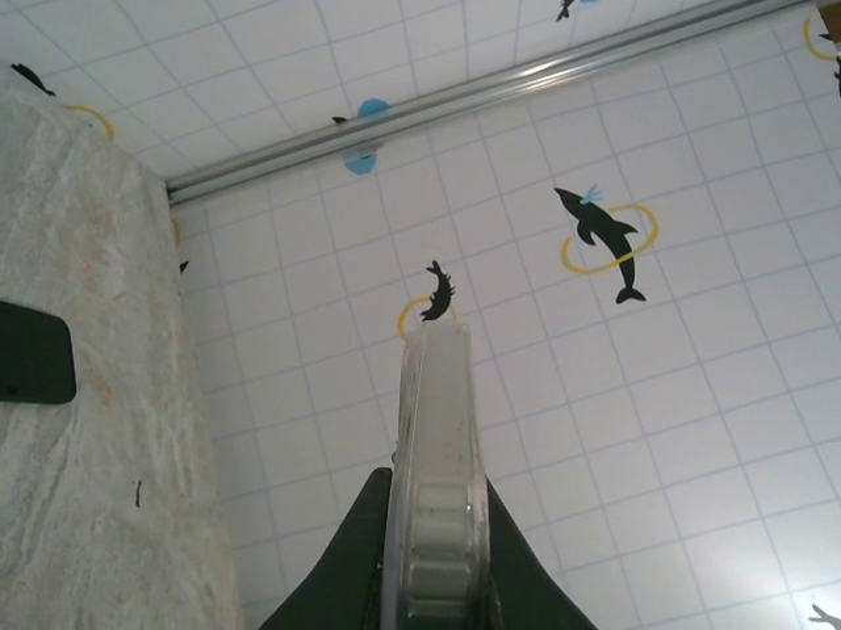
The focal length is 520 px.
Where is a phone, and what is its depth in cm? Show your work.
Position in the image: (36, 344)
Opposite edges: (38, 311), (38, 402)
Apparent span = 402 - 311 = 91 px
Actual span ~ 7.3 cm
Depth = focal length * actual span / apparent span = 520 * 7.3 / 91 = 41.7 cm
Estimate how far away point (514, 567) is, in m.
0.060
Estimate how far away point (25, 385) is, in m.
0.375
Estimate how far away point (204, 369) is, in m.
0.717
